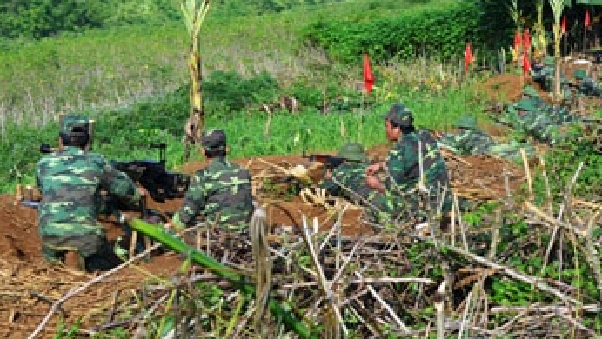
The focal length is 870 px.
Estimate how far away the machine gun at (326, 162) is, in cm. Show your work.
Endpoints: (306, 156), (342, 163)
Physical size ~ 33.9 cm
Size in the image = sqrt((342 - 306)**2 + (163 - 156)**2) = 37 px
Distance from the camera = focal length * physical size / size in the image = 870 * 33.9 / 37 = 797.1 cm
